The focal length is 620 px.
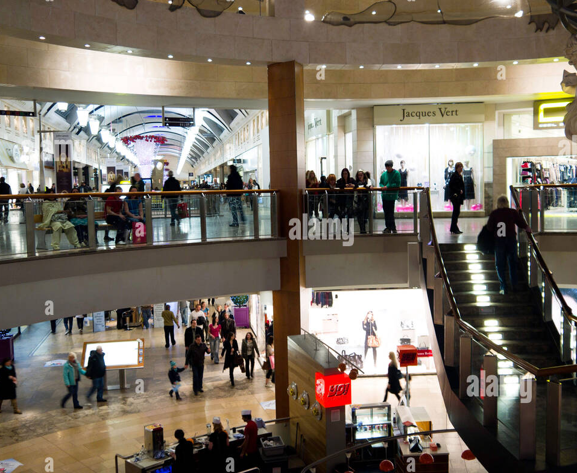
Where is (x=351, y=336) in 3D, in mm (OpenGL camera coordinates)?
(1890, -3021, -18565)

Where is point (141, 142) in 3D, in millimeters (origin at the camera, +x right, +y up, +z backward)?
(-7295, 4681, -31634)

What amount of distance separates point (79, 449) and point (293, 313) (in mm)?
5508

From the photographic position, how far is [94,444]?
45.6 feet

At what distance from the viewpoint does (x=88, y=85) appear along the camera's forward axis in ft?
55.4

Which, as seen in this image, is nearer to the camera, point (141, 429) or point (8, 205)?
point (8, 205)

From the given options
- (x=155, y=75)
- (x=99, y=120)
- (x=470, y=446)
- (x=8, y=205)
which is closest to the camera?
(x=470, y=446)

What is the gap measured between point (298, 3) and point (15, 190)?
56.7ft

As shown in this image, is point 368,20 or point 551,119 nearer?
point 368,20

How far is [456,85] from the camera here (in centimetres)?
2008

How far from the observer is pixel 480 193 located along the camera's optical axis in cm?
2185

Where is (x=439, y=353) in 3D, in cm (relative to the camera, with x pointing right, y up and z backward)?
(241, -185, -973)

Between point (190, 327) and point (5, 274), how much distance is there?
29.0 ft

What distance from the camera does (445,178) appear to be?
1863 cm

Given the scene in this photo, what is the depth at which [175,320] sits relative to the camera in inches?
927

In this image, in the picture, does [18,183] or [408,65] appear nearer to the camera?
[408,65]

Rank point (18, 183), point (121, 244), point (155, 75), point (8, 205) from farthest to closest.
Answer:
point (18, 183)
point (155, 75)
point (121, 244)
point (8, 205)

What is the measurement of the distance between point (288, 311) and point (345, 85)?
8.34 m

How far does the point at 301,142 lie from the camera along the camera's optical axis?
47.1 ft

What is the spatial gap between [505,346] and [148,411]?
982cm

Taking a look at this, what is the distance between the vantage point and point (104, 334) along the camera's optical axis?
24.1 meters

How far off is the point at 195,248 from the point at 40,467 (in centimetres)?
539

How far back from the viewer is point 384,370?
18.6 meters
